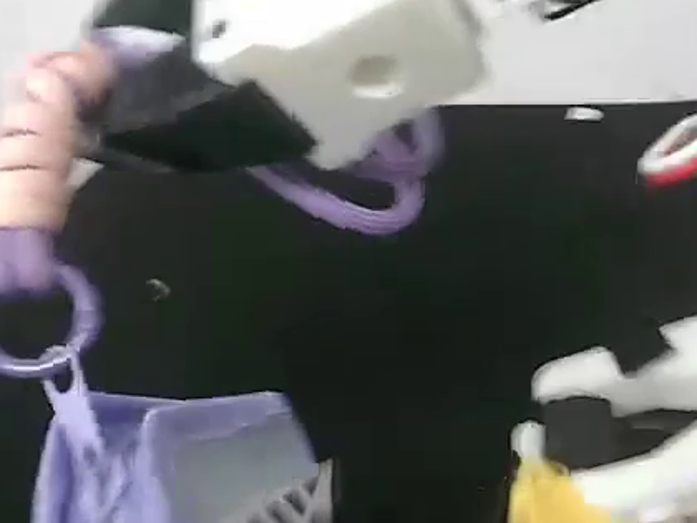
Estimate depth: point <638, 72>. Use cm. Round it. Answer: Roughly 65 cm from the viewpoint.
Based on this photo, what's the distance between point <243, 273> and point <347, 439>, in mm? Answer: roughly 173 mm
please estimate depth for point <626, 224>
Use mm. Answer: Depth: 492 mm.
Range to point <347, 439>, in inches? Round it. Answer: It's about 16 in away.
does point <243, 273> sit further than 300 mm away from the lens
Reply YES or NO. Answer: YES
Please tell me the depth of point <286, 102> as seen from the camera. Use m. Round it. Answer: It's roughly 0.15 m from the lens.
